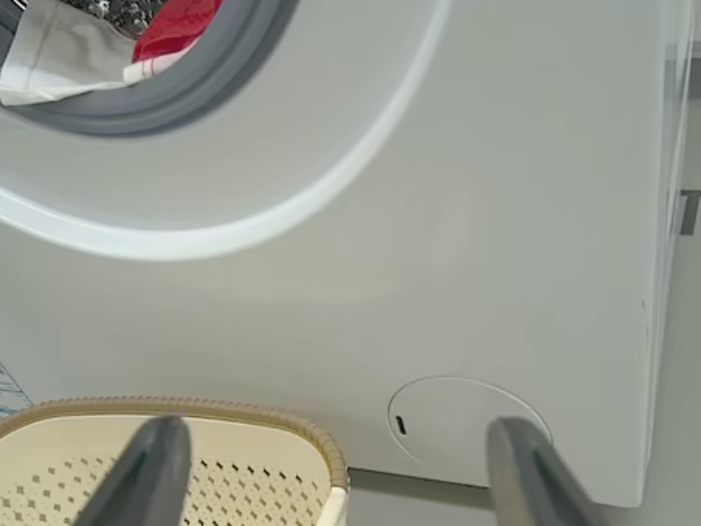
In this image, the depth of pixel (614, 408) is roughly 46 cm.
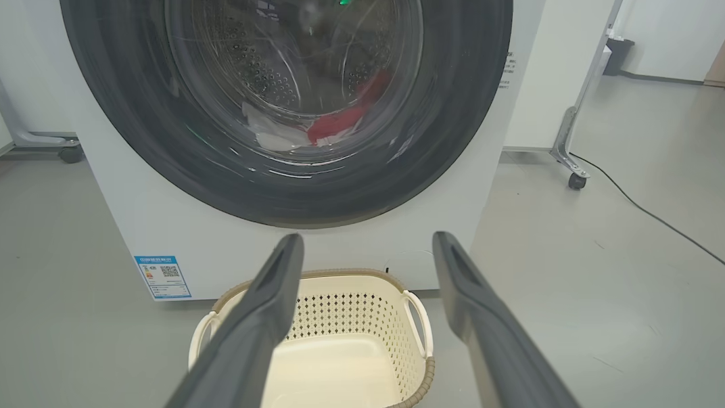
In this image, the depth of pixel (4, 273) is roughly 55 cm.
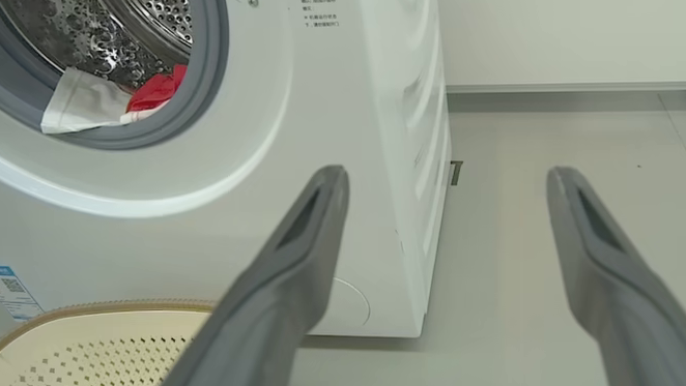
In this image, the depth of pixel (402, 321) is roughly 63 cm.
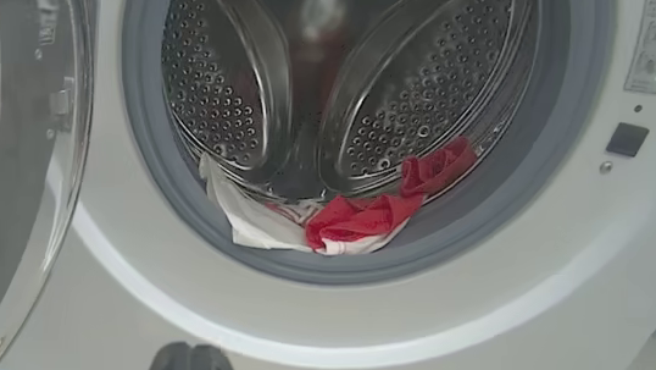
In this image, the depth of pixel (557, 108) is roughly 44 cm.
